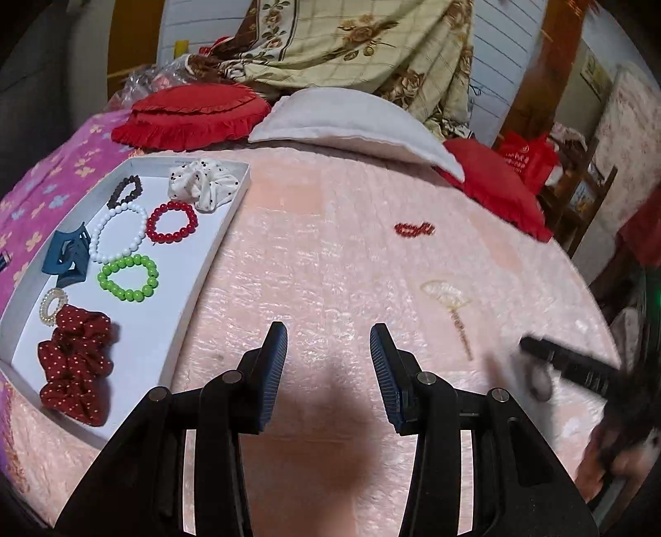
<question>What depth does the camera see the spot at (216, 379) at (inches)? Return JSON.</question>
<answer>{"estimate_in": 3.0}</answer>
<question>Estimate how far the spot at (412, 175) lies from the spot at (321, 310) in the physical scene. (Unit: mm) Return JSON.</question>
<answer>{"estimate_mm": 388}</answer>
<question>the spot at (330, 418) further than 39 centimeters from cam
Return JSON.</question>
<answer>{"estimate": false}</answer>
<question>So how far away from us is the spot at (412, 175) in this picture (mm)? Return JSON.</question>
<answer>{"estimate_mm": 476}</answer>
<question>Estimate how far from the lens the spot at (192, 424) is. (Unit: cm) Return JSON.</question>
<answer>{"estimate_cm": 6.5}</answer>
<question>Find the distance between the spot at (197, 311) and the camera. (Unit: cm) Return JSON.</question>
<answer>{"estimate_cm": 18.9}</answer>
